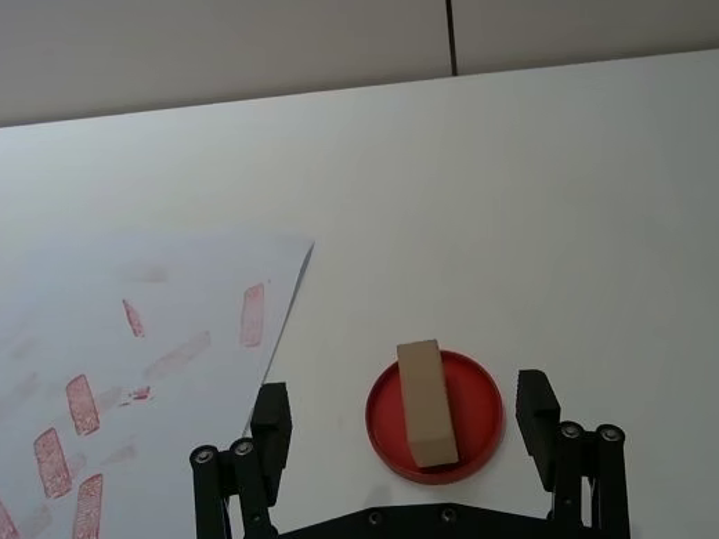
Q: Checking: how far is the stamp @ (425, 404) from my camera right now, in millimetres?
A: 226 millimetres.
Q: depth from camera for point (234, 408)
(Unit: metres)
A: 0.289 metres.
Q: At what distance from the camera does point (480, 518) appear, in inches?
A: 4.4 inches.
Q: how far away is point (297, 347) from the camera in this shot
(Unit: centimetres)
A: 30.5 centimetres.
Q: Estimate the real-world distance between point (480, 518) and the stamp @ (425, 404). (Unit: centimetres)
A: 11.5 centimetres.
